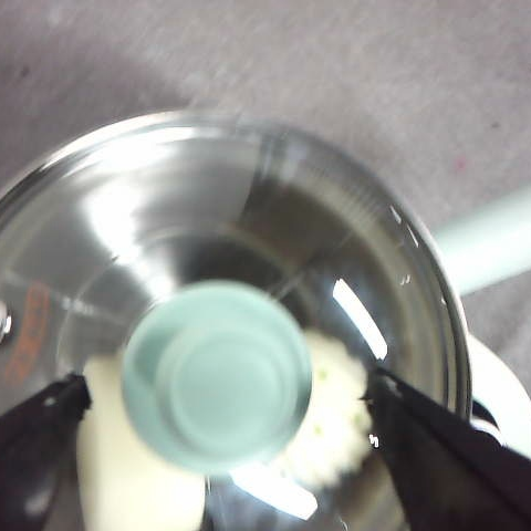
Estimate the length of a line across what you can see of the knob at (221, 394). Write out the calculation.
Physical size: about 4.2 cm
Edge pixels: (186, 287), (245, 465)
Size in the image = sqrt((245 - 186)^2 + (465 - 287)^2) = 188 px
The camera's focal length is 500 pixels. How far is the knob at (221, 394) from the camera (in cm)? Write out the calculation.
Distance = focal length * physical size / size in the image = 500 * 4.2 / 188 = 11.2 cm
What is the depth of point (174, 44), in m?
0.308
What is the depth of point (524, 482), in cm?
7.4
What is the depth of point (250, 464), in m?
0.116
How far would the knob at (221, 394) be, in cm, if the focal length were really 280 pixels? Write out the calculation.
Distance = focal length * physical size / size in the image = 280 * 4.2 / 188 = 6.3 cm
